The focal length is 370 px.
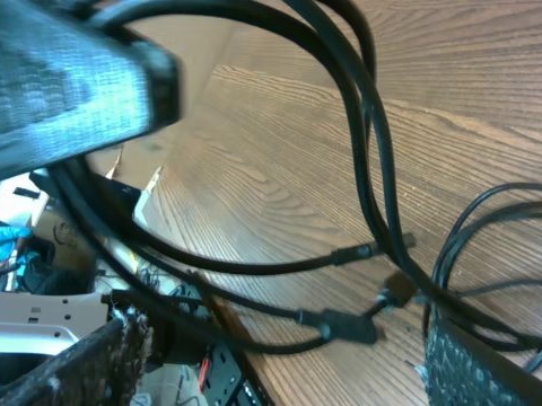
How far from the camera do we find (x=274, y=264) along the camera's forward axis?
46.6cm

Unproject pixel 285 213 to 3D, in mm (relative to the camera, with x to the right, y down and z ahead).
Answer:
(20, 15, 508)

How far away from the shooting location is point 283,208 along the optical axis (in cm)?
51.4

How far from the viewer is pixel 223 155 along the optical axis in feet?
2.36

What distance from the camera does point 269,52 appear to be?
72.2cm

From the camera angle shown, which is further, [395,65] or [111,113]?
[395,65]

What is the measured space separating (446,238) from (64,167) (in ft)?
1.02

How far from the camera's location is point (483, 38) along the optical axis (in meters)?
0.36

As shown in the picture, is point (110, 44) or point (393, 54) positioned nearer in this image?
point (110, 44)

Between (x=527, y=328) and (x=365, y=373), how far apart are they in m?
0.15

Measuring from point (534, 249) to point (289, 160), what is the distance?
0.34 m

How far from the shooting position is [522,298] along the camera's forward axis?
261mm

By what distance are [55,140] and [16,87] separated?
13mm

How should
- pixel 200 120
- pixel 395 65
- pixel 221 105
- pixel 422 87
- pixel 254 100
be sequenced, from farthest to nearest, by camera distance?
pixel 200 120 > pixel 221 105 > pixel 254 100 > pixel 395 65 > pixel 422 87

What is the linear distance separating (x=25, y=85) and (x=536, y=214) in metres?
0.32

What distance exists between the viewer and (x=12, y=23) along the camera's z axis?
0.07 metres

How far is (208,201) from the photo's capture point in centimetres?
69.8

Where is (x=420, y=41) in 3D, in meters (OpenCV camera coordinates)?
(0.178, -0.193, 0.425)

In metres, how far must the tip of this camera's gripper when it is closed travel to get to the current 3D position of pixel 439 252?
0.27

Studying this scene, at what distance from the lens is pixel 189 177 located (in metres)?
0.81

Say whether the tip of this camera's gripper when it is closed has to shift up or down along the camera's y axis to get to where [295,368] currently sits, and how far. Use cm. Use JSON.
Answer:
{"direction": "down", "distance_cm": 14.8}

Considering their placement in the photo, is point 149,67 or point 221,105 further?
point 221,105

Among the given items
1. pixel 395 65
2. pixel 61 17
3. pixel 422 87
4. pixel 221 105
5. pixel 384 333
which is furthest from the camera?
pixel 221 105

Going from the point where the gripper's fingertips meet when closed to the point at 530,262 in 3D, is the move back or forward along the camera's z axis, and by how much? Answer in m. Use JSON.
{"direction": "forward", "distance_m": 0.169}

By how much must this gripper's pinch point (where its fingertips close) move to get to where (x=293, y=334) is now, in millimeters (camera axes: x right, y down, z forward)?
(21, 118, 328)

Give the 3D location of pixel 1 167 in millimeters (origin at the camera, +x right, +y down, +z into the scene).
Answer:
(-63, -8, 88)
